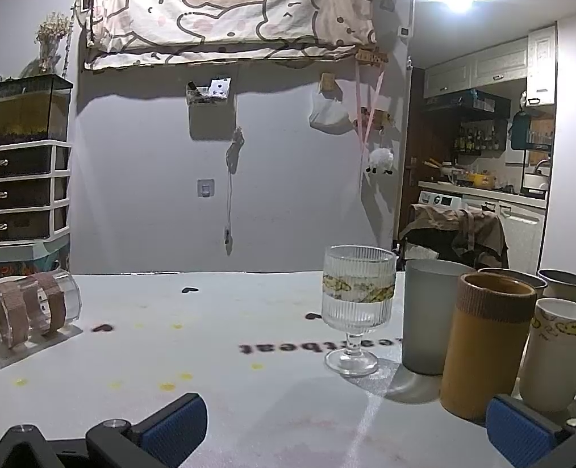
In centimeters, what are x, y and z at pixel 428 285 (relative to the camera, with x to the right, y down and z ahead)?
(13.5, 4.9, 39.4)

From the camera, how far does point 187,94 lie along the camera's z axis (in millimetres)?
1278

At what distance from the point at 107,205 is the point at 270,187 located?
544mm

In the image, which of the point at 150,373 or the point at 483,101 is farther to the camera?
the point at 483,101

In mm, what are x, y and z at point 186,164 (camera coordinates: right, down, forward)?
(-328, -229, 1337)

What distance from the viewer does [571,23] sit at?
1.689 m

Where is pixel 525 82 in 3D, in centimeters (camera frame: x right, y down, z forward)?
(146.6, -103.9, 230.9)

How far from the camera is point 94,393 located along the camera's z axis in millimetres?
349

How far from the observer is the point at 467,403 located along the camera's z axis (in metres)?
0.320

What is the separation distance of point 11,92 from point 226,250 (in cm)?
89.6

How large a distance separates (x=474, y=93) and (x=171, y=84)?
7.933 ft

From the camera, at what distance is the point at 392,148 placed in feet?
4.660

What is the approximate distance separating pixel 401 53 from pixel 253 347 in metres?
1.262

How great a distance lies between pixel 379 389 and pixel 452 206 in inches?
109.50

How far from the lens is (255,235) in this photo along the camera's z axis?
55.38 inches

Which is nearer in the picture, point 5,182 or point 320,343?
point 320,343

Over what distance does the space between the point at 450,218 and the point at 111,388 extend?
1.345 meters

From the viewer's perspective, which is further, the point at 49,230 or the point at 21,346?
the point at 49,230

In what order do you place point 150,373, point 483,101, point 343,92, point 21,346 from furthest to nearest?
point 483,101 → point 343,92 → point 21,346 → point 150,373

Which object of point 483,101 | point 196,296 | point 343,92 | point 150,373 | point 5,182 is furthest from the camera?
point 483,101

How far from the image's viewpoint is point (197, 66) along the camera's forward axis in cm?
128.4

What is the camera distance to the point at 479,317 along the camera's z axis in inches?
12.29

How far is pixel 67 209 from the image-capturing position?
1.280 meters
